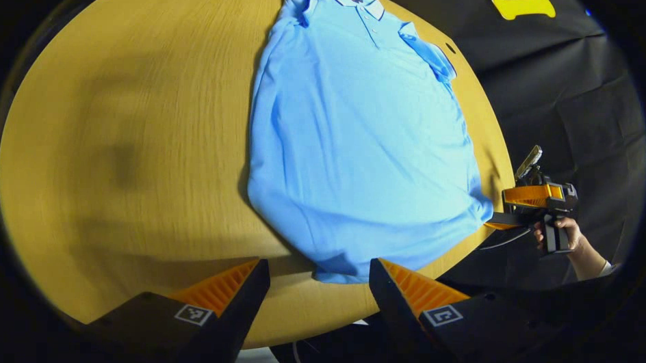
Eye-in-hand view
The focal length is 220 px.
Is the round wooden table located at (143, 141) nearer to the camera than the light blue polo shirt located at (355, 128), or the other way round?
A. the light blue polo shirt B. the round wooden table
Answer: B
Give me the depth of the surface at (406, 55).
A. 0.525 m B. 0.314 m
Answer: B
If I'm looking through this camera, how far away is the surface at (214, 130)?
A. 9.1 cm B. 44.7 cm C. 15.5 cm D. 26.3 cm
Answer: C
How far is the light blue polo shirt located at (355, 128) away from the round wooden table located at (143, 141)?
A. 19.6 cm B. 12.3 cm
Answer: A
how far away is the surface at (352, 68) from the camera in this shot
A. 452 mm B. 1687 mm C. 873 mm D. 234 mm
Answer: D
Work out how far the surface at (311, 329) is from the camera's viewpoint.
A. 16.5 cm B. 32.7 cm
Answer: A
